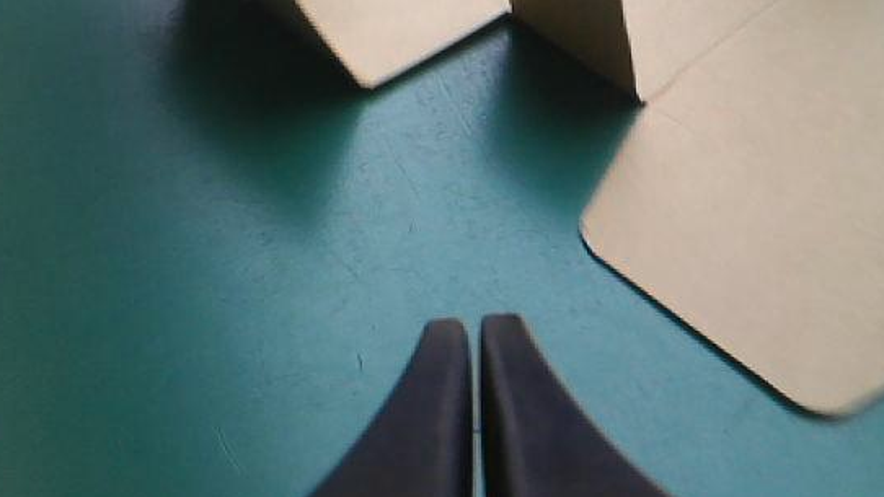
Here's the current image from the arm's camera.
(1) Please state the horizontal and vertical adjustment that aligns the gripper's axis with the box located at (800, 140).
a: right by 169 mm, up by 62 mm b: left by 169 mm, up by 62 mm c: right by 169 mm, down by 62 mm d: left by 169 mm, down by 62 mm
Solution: c
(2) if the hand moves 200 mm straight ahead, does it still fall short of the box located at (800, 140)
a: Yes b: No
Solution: a
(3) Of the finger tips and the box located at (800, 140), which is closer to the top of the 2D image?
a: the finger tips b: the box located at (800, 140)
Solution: b
